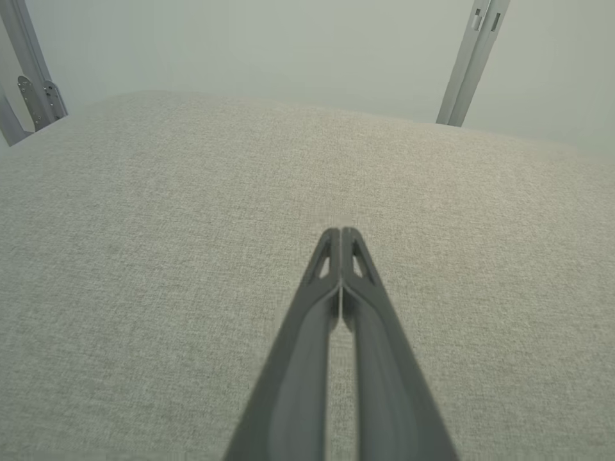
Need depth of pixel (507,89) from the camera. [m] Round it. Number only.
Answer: 0.69
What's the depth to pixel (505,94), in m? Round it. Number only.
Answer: 0.69
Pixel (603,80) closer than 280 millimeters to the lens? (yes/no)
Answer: no
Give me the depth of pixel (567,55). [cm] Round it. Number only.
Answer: 62
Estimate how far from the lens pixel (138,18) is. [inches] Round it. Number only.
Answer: 27
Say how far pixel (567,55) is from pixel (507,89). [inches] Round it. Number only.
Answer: 5
